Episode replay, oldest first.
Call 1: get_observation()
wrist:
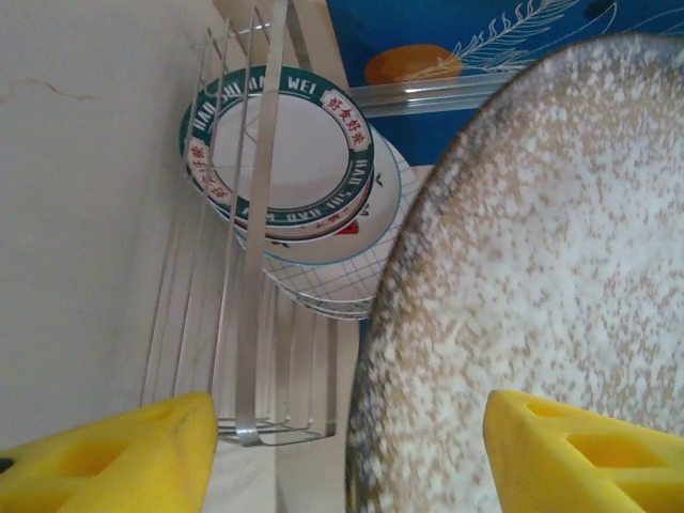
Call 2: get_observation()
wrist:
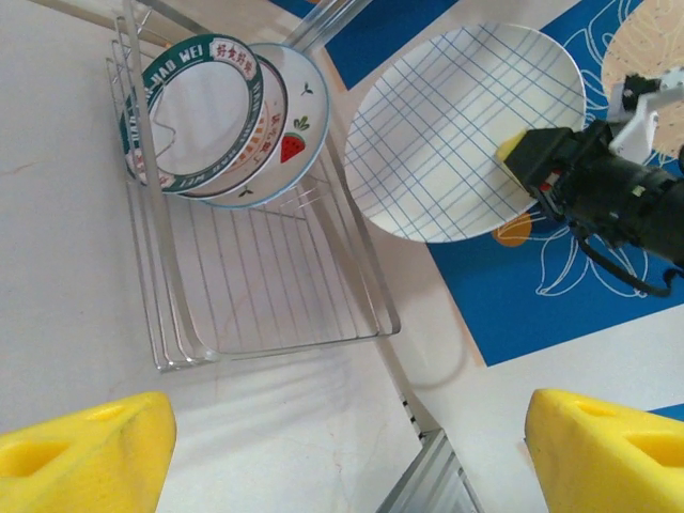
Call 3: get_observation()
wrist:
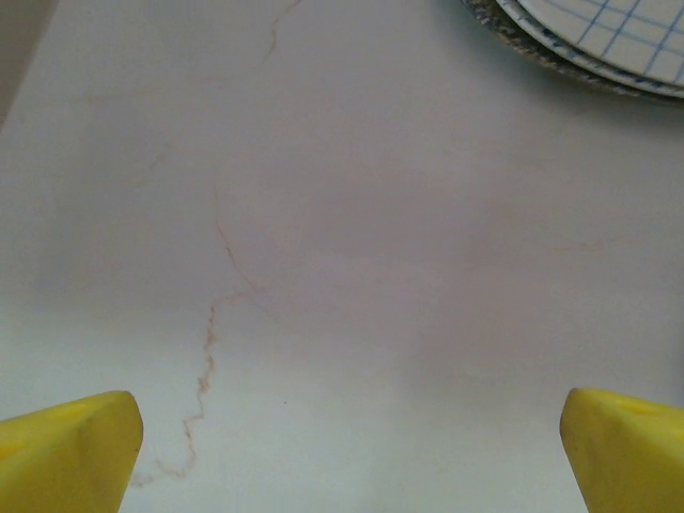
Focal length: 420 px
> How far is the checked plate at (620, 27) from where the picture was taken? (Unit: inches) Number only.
7.9
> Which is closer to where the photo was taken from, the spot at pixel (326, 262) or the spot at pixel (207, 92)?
spot at pixel (326, 262)
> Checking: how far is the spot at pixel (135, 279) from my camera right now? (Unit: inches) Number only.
9.5
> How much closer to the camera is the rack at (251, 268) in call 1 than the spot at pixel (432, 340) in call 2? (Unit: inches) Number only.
17.2
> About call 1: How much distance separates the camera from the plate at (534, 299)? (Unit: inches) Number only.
5.1
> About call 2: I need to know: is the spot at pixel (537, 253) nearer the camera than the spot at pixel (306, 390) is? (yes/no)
no
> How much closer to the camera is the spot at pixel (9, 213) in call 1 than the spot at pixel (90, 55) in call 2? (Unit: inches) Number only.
10.7
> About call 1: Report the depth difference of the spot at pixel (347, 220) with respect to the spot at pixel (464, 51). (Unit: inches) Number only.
-9.7
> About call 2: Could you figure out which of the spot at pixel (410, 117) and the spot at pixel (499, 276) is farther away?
spot at pixel (499, 276)
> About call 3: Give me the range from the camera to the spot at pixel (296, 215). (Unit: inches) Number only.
9.2
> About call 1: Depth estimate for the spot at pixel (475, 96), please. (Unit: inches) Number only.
28.7
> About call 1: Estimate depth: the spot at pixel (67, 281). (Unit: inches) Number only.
10.2
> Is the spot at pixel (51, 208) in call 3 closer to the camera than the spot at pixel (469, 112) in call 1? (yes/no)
yes
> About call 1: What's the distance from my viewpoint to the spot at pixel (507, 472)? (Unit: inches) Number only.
3.2
